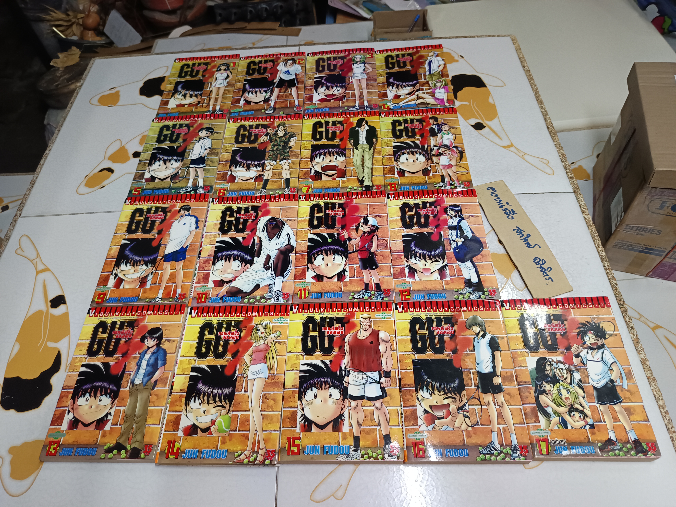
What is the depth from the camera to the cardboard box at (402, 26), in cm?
136.7
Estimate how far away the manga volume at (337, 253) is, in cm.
63.1
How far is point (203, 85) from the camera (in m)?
0.84
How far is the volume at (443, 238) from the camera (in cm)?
62.4
